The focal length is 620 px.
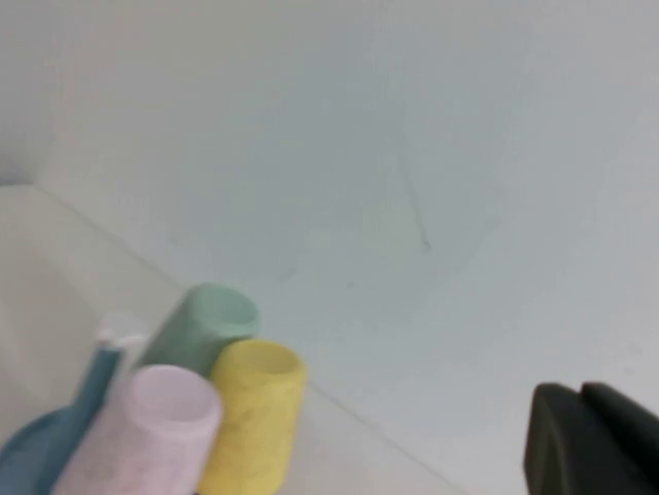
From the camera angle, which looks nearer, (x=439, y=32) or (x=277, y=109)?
(x=439, y=32)

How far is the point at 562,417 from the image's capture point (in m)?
0.100

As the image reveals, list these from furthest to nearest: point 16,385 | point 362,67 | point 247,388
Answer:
point 362,67 > point 16,385 > point 247,388

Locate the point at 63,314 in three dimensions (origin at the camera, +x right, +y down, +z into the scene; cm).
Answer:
(-24.5, 4.9, 58.4)

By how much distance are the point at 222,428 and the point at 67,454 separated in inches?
4.04

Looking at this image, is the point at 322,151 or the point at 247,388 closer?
the point at 247,388

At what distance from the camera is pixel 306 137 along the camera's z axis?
0.607 meters

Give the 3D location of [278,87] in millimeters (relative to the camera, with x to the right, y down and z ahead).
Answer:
(-48, -169, 608)

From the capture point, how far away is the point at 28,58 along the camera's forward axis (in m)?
0.747

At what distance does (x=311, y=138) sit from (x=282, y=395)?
30.1 centimetres

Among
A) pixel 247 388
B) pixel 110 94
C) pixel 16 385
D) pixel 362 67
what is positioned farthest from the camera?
pixel 110 94

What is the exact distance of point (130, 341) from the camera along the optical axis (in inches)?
14.36

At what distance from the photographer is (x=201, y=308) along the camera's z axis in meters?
0.413

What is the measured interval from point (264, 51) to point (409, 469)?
0.426m

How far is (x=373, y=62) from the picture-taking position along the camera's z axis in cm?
55.8

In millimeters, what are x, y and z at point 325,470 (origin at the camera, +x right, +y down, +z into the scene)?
(-1, 184, 550)

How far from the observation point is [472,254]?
55.9 cm

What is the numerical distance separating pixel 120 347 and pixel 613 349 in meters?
0.393

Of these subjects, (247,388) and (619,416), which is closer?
(619,416)

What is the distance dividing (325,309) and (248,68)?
25.3cm

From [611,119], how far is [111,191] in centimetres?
53.6

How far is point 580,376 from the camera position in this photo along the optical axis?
54.4cm

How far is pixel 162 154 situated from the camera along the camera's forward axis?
692 mm
